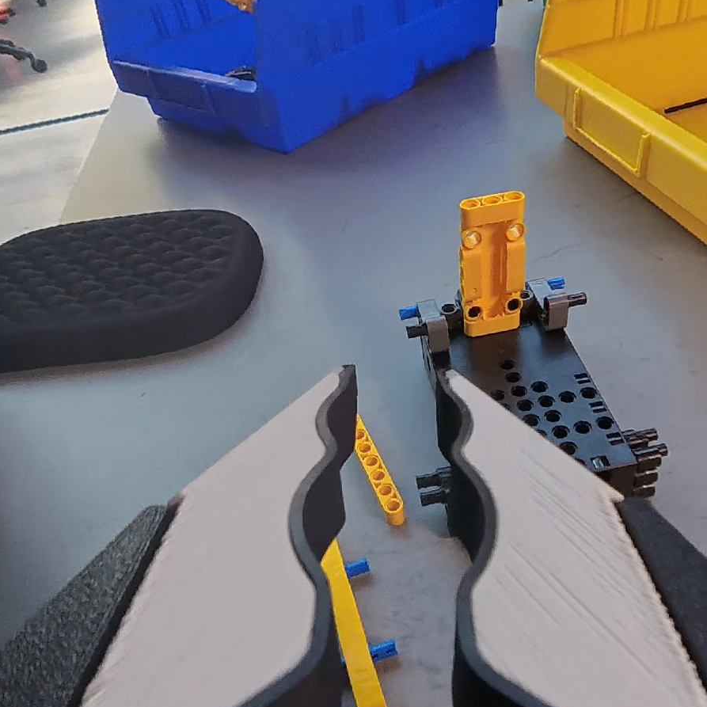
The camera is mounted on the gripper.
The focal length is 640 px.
Input: Give me the range from the camera to pixel [214, 24]. Use millimeters. Just the number.
Output: 640
Input: Give me the range from the camera to pixel [366, 700]. Use millimeters. Just the number.
Output: 172
Input: Give me the range from the camera to pixel [518, 229]. Use millimeters. Just the number.
Output: 241
Input: Give me the range from the camera to pixel [440, 1]. Use millimeters. Just the number.
Output: 558
Input: Give me the range from the camera to pixel [248, 309]. Use millimeters. Just the number.
Output: 355
Input: Give me the range from the camera to pixel [495, 249]. Use millimeters. Just the number.
Output: 248
Input: So how far away from us is pixel [463, 524] in this picture in millimeters? Just the number.
Output: 108
Input: What's the length of the vector from pixel [463, 524] to pixel [214, 24] in millimeters? Just the number.
Output: 636
